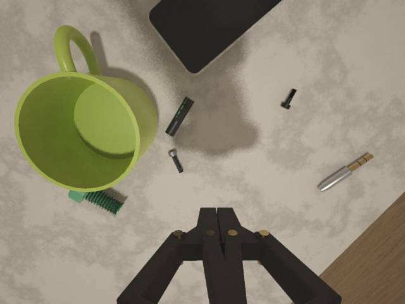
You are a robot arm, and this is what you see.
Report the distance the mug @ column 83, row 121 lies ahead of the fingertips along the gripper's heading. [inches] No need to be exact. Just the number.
4

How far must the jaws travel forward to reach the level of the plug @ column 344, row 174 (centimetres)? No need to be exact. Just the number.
11

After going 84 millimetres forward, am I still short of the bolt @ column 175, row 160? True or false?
true

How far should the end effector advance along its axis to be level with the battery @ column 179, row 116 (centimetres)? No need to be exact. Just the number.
11

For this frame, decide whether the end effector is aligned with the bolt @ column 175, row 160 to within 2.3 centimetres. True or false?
false

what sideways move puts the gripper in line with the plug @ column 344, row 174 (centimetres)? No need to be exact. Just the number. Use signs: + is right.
+16

